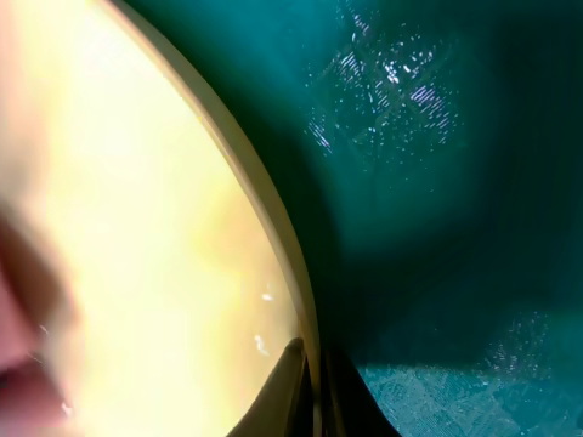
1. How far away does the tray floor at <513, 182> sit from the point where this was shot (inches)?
2.7 inches.
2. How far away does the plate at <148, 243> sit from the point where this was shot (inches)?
4.3 inches.
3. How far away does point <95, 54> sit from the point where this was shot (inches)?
3.6 inches.
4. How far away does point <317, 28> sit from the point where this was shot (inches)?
2.8 inches.
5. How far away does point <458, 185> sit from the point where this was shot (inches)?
2.8 inches.
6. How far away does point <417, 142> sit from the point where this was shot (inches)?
2.8 inches.
